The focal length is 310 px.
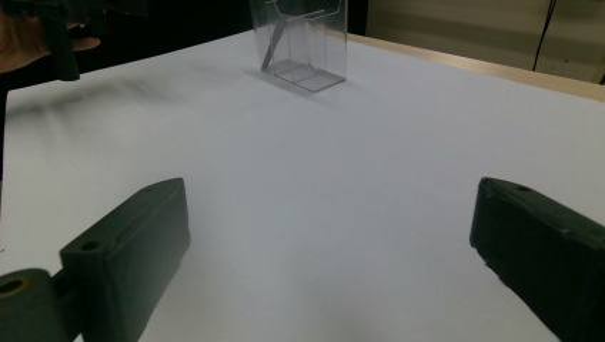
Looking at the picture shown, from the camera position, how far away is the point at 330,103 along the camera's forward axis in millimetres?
356

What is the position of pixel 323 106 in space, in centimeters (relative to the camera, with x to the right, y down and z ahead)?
(2.4, -7.3, 35.3)

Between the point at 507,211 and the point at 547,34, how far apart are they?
4.959ft

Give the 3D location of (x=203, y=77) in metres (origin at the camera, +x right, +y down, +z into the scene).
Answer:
(-0.146, -0.137, 0.457)

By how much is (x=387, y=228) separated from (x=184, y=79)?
38.6 centimetres

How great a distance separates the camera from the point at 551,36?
1.171 metres

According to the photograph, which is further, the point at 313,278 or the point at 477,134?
the point at 477,134

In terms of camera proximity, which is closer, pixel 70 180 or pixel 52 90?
pixel 70 180

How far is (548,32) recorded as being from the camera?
3.835 ft

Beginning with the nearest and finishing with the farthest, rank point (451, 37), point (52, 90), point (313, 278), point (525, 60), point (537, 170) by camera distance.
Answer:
point (313, 278) < point (537, 170) < point (52, 90) < point (525, 60) < point (451, 37)

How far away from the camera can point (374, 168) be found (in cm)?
25.6

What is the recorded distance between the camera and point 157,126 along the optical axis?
350mm

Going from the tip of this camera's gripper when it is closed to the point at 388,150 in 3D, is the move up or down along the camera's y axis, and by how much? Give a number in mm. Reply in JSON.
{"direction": "up", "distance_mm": 24}

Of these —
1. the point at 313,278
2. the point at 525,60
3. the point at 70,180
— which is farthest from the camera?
the point at 525,60

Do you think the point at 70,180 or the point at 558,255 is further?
the point at 70,180

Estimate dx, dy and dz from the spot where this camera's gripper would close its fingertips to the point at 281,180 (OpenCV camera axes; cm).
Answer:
(-2.5, 0.2, 14.2)

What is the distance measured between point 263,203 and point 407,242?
10.6 centimetres

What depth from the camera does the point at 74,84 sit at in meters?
0.490

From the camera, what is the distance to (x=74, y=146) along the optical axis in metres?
0.331

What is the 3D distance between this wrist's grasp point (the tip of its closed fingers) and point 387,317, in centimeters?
8.9

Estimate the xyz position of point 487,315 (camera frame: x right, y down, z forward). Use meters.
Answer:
(0.093, 0.073, 0.154)

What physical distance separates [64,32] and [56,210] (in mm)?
253

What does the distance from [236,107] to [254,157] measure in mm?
111

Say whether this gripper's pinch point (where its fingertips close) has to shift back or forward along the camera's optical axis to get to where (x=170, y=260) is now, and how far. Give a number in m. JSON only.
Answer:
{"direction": "back", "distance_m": 0.040}

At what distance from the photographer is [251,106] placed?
1.211 ft

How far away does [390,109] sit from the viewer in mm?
334

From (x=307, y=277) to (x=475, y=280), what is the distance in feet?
0.307
